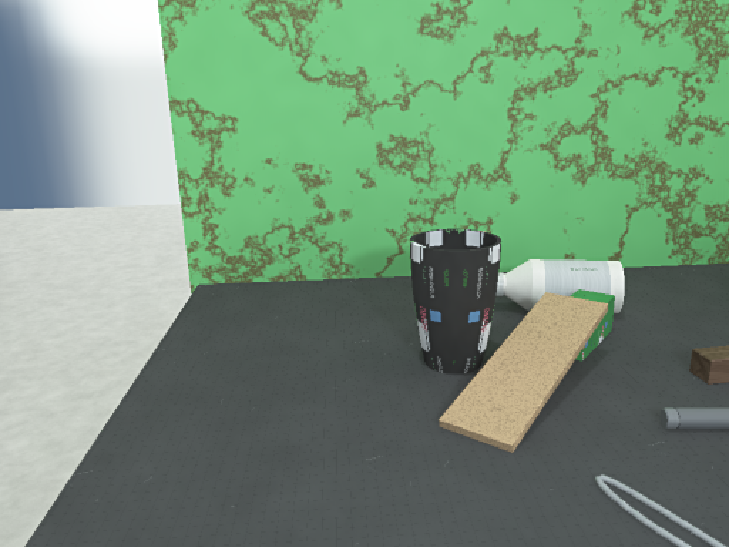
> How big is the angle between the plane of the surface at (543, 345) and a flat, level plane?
13 degrees
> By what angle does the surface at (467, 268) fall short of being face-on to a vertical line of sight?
88 degrees
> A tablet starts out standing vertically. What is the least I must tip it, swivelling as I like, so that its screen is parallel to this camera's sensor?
17 degrees
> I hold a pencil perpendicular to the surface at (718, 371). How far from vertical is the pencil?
90 degrees
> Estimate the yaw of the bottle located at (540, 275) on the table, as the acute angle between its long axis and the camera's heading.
81 degrees
